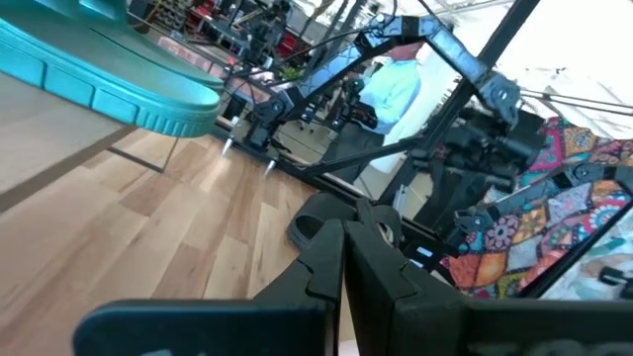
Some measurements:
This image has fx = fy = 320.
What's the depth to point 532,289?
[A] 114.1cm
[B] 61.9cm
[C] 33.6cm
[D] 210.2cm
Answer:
D
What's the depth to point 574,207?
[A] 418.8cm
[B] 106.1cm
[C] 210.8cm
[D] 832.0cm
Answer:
C
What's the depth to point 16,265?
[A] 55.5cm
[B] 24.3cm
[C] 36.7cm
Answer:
B
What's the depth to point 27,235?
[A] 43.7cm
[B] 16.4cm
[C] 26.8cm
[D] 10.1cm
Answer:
C
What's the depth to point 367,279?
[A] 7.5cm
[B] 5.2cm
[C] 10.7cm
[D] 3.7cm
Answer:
A
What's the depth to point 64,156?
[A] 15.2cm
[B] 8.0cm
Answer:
A
